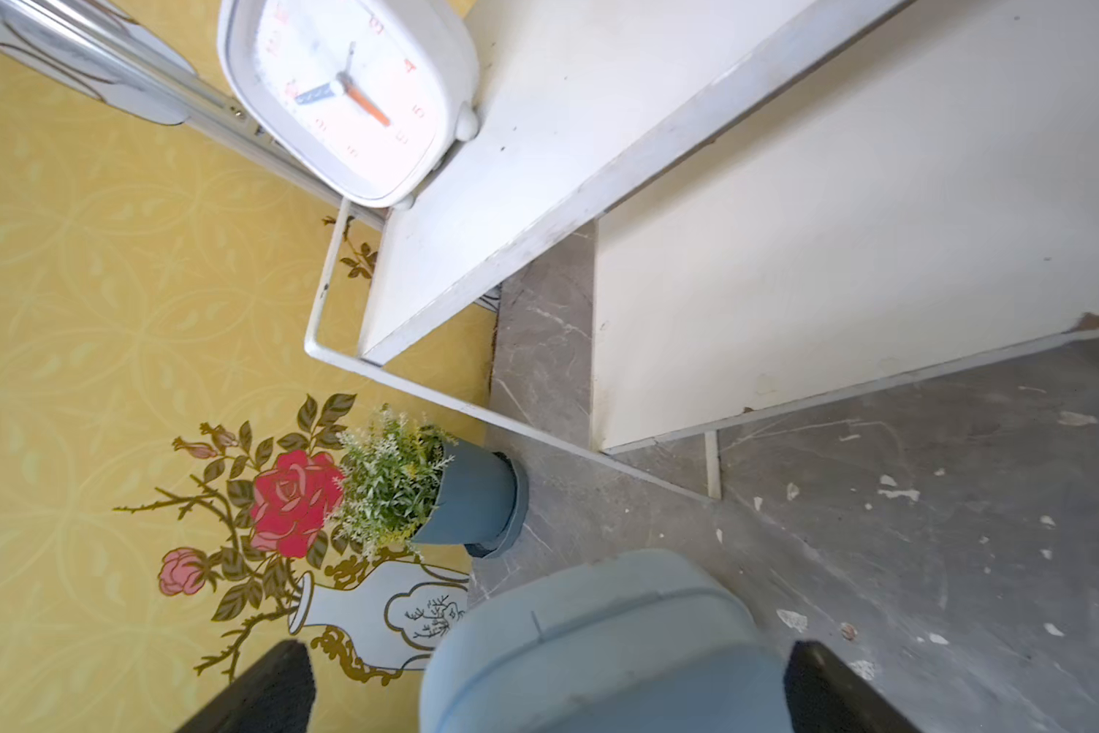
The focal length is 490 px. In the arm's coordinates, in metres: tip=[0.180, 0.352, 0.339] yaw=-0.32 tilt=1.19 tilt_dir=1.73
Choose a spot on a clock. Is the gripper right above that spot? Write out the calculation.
Clock: at (350, 61)
Going straight down, the gripper lands at: (973, 678)
Gap right in the image ~ -0.057 m
Gap up in the image ~ 0.200 m
Image right, in the arm's axes = (cos(yaw), sin(yaw)) = (cos(-0.32), sin(-0.32)) = (0.949, -0.315)
Image up, in the arm's axes = (-sin(yaw), cos(yaw)) = (0.315, 0.949)
Move = gap right * image right + gap up * image up = -0.057 * (0.949, -0.315) + 0.200 * (0.315, 0.949) = (0.009, 0.208) m
New position = tip + move = (0.180, 0.352) + (0.009, 0.208) = (0.189, 0.560) m
Length of the move = sqrt(0.009**2 + 0.208**2) = 0.208 m
Lined up (within 0.02 m)? 0.208 >= 0.02, so no
